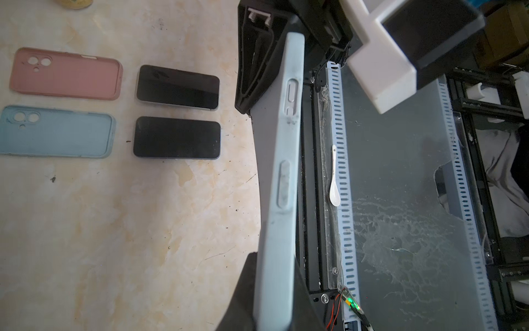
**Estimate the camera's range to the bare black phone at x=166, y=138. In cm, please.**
34.0 cm from the camera.

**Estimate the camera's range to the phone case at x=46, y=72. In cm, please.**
31.7 cm from the camera.

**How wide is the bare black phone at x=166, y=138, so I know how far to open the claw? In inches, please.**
It measures about 2.8 in.

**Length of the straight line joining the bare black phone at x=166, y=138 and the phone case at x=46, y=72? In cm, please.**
Somewhere around 22.0 cm.

